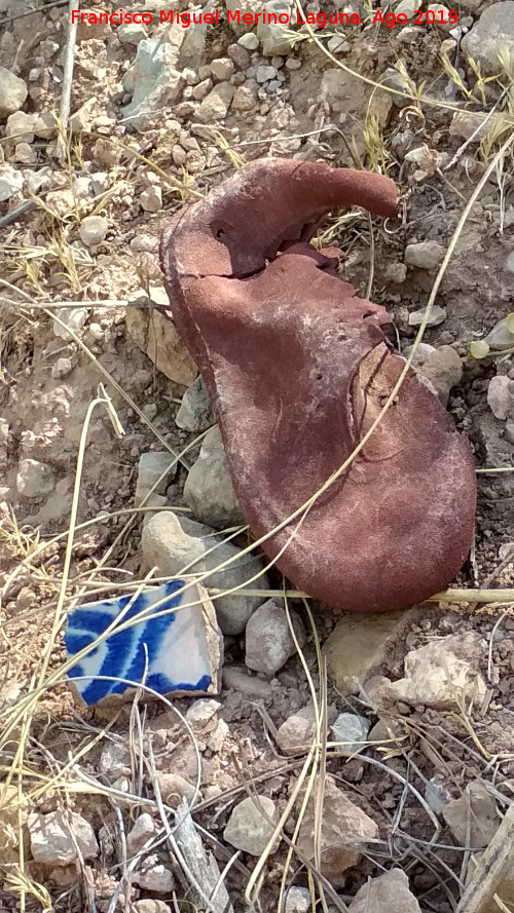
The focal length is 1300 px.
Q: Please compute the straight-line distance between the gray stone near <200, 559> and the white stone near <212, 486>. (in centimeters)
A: about 3.3 centimeters
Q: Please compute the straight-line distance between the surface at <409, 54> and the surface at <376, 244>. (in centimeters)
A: about 9.1 centimeters
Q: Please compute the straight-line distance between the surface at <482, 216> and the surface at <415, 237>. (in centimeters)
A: about 3.0 centimeters
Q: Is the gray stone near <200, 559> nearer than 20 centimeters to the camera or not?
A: no
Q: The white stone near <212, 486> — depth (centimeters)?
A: about 50.5 centimeters
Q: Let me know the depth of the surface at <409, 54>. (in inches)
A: about 22.4 inches
